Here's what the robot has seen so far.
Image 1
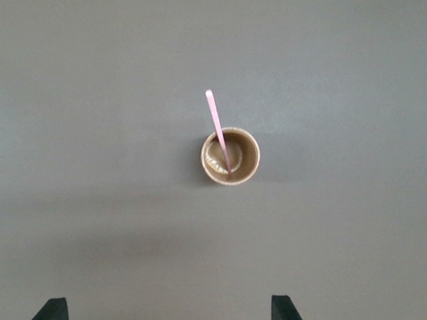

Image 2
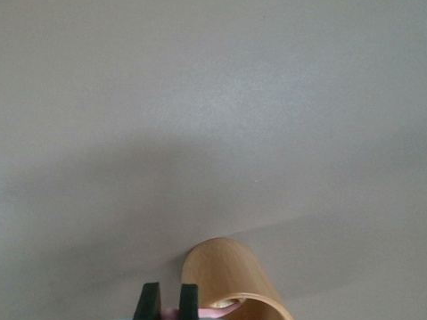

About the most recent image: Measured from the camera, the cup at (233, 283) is 9.9 inches away.
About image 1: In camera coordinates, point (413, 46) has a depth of 24.2 inches.
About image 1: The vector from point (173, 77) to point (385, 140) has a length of 15.2 inches.
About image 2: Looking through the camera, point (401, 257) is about 14.6 inches away.
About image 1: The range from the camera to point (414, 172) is 24.5 inches.
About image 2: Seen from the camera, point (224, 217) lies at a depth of 13.9 inches.
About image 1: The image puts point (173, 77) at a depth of 23.6 inches.
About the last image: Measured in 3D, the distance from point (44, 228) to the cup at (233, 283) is 8.2 inches.
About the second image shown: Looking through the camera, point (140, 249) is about 13.7 inches away.
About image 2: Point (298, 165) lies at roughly 14.0 inches from the camera.
